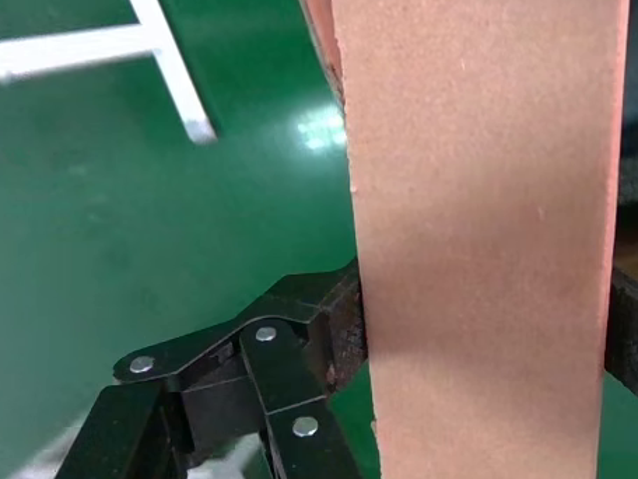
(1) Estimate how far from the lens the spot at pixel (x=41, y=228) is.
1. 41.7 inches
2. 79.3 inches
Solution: 2.
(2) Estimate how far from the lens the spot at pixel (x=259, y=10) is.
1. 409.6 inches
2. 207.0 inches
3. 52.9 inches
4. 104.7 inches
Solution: 3.
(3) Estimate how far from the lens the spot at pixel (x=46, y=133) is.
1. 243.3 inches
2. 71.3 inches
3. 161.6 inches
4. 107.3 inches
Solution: 2.
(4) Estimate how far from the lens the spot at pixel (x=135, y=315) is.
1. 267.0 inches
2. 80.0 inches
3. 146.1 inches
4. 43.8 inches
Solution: 2.
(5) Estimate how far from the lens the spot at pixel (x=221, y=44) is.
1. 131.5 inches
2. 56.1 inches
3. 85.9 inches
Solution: 2.
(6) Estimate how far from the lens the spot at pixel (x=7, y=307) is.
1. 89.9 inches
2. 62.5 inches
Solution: 1.
